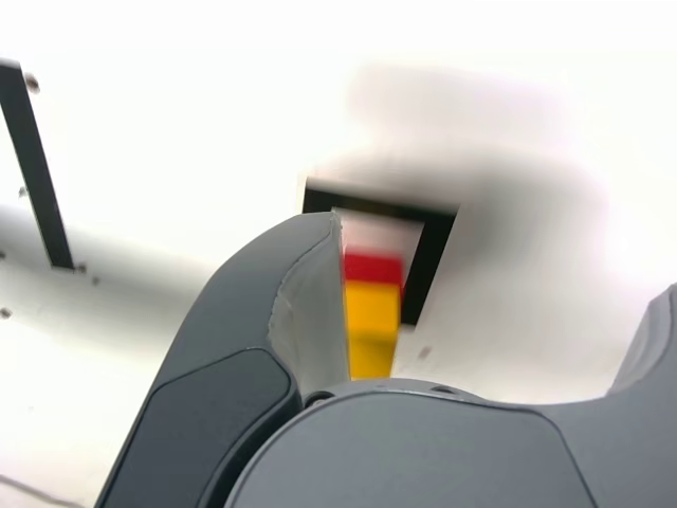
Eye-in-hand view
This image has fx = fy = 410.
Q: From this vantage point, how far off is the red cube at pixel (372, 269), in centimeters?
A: Approximately 27 centimeters.
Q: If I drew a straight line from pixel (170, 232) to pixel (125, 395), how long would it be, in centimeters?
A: Just about 21 centimeters.
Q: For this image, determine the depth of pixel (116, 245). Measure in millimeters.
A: Roughly 300 millimeters from the viewpoint.
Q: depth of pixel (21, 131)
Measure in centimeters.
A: It's roughly 26 centimeters from the lens.
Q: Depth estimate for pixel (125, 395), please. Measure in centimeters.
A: About 40 centimeters.
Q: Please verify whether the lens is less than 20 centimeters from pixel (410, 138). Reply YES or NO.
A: NO.
